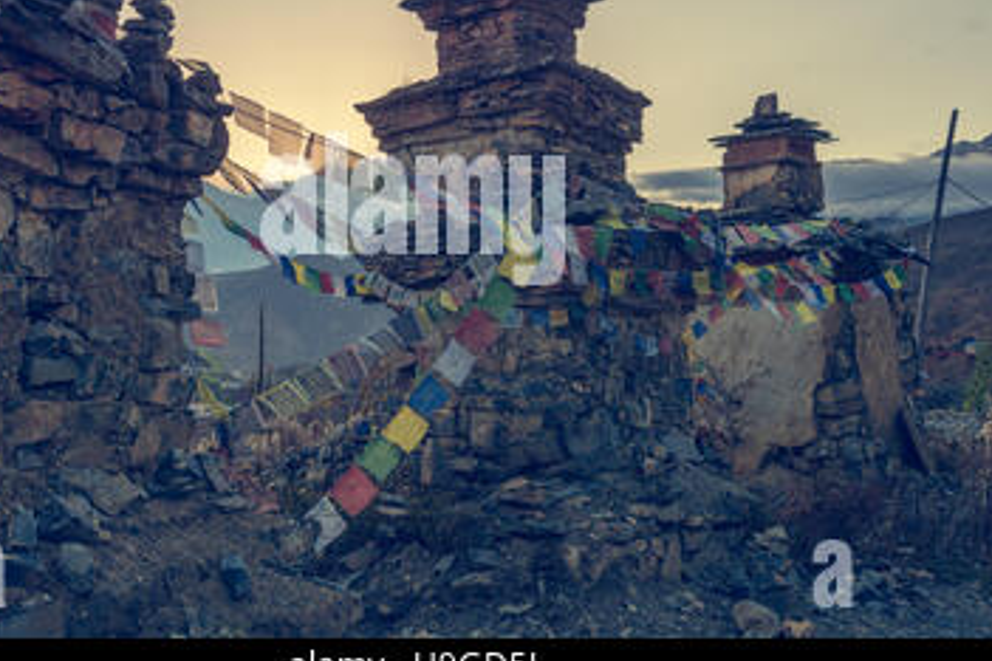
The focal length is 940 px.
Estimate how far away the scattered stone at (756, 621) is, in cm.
727.5
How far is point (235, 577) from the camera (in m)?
4.852
